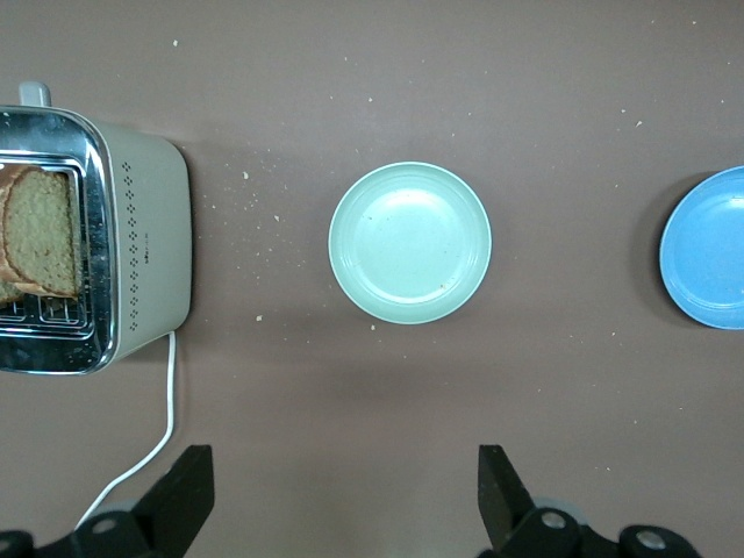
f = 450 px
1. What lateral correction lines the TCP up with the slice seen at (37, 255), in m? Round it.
Close to 0.27 meters to the left.
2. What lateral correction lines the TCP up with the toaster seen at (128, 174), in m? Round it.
Close to 0.23 meters to the left.
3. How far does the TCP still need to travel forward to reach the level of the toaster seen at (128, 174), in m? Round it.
0.28 meters forward.
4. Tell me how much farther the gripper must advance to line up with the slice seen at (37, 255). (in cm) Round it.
The slice seen at (37, 255) is 22 centimeters ahead.
